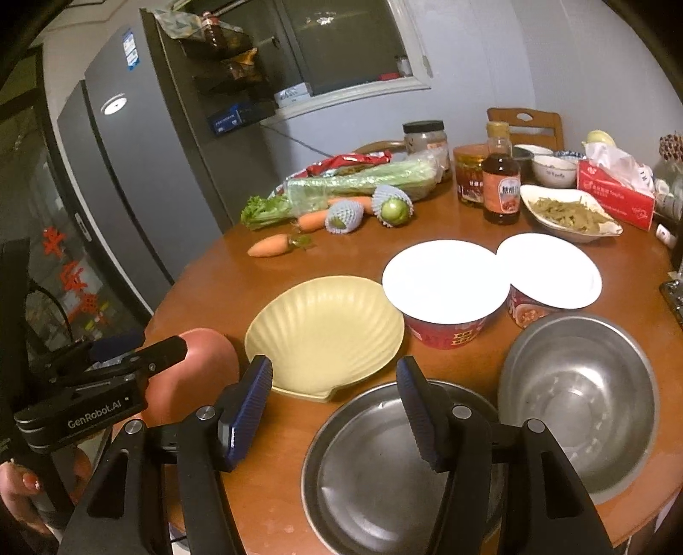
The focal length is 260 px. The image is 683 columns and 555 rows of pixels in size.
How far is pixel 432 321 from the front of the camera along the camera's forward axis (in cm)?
17.5

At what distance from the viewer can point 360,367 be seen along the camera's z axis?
0.21m

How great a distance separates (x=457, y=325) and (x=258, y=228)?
1.552 feet

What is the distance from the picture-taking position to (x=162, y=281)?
119.1 centimetres

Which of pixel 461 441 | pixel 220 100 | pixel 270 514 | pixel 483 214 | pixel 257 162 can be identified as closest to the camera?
pixel 461 441

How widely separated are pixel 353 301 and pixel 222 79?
1102mm

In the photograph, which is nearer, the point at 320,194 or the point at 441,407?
the point at 441,407

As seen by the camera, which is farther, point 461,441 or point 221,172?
point 221,172

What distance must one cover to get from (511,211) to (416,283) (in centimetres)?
23.3

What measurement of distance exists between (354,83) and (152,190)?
1.10 metres

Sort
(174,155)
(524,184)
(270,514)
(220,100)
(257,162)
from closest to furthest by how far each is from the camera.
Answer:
(270,514) → (524,184) → (174,155) → (220,100) → (257,162)

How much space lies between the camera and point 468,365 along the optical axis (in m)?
0.19

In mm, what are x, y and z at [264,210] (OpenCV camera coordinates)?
(-146, -166, 502)

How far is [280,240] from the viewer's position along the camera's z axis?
1.346ft

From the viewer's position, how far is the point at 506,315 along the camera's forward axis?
21.7cm

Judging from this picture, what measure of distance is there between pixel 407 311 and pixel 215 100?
47.03 inches

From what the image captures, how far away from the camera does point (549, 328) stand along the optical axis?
14.6 centimetres

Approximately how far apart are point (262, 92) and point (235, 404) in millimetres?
1572

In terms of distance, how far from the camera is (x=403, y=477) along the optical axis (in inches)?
5.52

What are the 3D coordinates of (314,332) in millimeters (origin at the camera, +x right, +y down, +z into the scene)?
(-22, 40, 264)

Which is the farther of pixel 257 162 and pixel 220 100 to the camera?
pixel 257 162

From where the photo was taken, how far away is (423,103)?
40.74 inches

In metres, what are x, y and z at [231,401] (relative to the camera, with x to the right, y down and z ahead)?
(-0.037, 0.038, 0.081)
